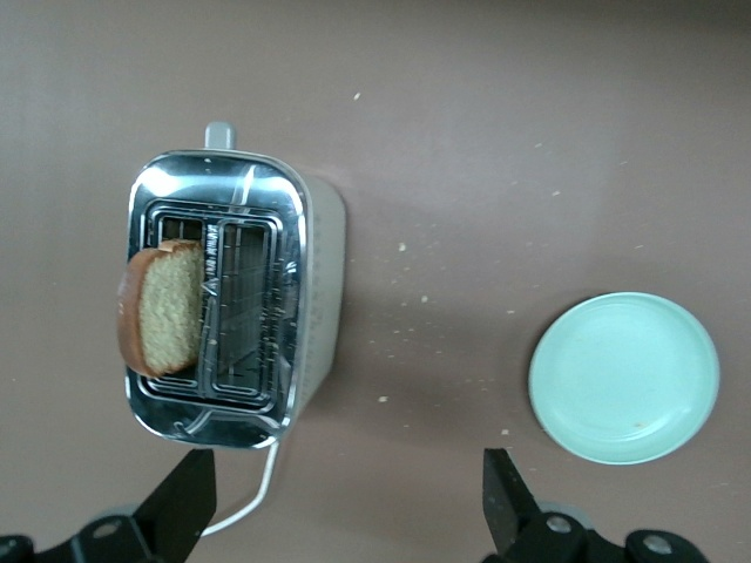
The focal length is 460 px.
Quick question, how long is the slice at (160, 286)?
It's about 4.2 in long.
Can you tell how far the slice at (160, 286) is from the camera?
Roughly 13.6 in.
